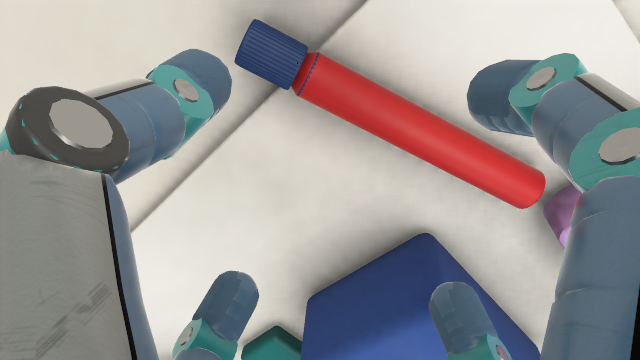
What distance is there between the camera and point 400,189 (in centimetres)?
20.6

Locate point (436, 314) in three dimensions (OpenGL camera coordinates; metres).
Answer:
(0.035, -0.040, -0.137)

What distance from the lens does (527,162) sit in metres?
0.194

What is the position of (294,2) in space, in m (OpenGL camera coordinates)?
(-0.010, 0.067, -0.171)

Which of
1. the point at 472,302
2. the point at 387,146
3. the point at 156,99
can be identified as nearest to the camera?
the point at 156,99

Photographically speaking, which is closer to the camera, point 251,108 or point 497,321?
point 251,108

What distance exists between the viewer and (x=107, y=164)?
0.203ft

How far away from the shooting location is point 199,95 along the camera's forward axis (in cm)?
9.1

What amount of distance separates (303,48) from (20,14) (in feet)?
0.378

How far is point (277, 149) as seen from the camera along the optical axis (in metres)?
0.199

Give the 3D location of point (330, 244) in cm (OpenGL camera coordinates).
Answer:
(0.5, -3.2, -22.7)

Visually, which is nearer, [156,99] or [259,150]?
[156,99]

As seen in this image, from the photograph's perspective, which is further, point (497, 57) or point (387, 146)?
point (387, 146)

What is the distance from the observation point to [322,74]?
0.535 feet

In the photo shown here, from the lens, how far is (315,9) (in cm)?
17.2

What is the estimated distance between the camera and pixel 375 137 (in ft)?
0.633

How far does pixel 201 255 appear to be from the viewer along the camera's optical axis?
237 millimetres

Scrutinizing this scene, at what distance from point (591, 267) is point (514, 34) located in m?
0.137

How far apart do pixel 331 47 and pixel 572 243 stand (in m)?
0.133

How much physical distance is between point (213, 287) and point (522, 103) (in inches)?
3.99

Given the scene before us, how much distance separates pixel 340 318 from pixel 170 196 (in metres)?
0.099

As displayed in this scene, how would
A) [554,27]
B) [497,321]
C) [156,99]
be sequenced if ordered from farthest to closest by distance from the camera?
[497,321] > [554,27] > [156,99]

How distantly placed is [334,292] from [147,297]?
108mm
